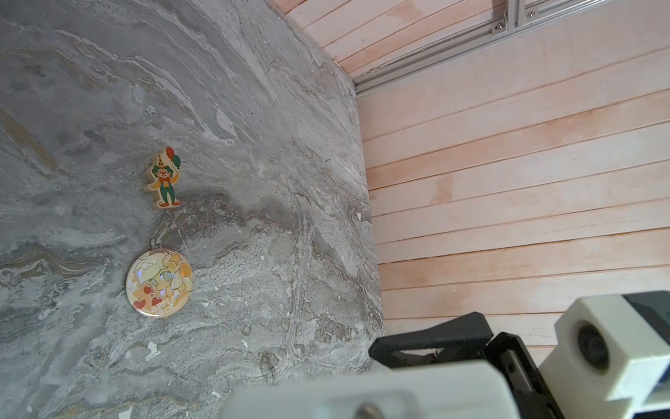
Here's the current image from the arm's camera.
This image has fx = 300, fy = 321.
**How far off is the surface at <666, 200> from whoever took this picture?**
51.8 cm

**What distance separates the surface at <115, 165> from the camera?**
28.0 cm

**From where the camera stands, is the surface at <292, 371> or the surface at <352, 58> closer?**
the surface at <292, 371>

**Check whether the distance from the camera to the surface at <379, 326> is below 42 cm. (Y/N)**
N

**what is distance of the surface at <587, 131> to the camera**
58.4 cm

